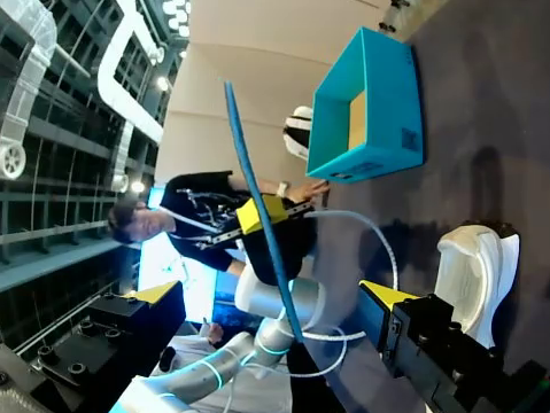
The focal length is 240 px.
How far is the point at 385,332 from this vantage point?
79 mm

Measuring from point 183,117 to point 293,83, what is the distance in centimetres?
107.1

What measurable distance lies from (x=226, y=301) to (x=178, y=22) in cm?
589.0

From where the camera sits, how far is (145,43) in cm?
380.6

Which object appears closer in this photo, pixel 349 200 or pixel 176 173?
pixel 349 200

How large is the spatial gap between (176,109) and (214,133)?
42.9 cm

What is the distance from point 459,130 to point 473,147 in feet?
0.153

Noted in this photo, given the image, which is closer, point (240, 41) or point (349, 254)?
point (349, 254)

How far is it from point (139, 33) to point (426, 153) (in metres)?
5.570

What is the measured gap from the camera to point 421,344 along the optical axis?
0.055 meters

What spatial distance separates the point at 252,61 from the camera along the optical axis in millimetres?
1995

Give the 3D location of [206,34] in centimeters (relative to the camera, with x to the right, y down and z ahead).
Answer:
(-65.0, -162.1, 180.4)

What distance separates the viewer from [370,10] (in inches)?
60.38

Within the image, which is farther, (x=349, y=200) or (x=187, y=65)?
(x=187, y=65)

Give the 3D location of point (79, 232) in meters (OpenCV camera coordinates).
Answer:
(-4.474, 0.647, 4.213)

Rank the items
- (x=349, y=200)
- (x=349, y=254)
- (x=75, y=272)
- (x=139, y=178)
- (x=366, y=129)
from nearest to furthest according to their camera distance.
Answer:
(x=366, y=129) < (x=349, y=254) < (x=349, y=200) < (x=75, y=272) < (x=139, y=178)

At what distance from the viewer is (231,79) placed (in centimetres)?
197.5

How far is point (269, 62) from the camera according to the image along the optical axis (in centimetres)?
202.4

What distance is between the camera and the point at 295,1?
1521 millimetres

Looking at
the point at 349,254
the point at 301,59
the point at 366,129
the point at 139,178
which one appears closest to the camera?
the point at 366,129

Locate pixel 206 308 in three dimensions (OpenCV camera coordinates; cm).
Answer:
(-55.4, 82.9, 178.8)

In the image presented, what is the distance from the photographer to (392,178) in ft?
1.690

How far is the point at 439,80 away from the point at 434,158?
16.1 centimetres
